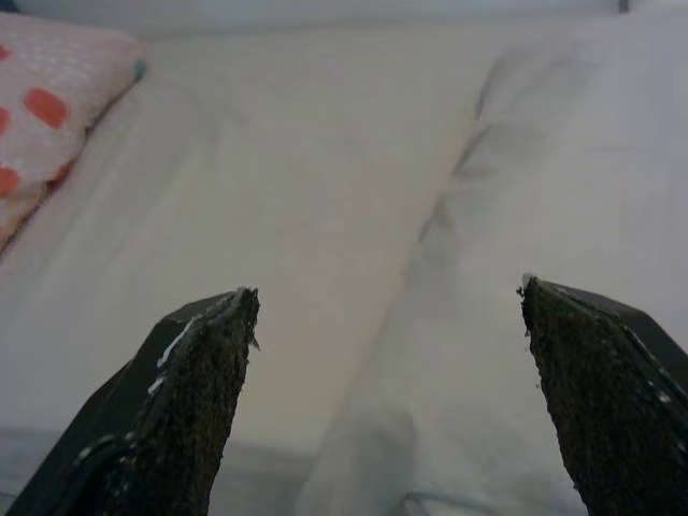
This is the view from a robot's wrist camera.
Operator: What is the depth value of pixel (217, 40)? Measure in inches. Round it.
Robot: Approximately 36 inches.
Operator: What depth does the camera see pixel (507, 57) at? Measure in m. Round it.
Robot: Approximately 0.53 meters.
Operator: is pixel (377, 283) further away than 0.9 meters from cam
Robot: Nope.
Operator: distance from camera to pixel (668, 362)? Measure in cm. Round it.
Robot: Approximately 6 centimeters.
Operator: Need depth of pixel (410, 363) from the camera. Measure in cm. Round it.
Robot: Approximately 27 centimeters.
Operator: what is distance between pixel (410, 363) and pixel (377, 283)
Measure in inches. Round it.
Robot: Approximately 7 inches.
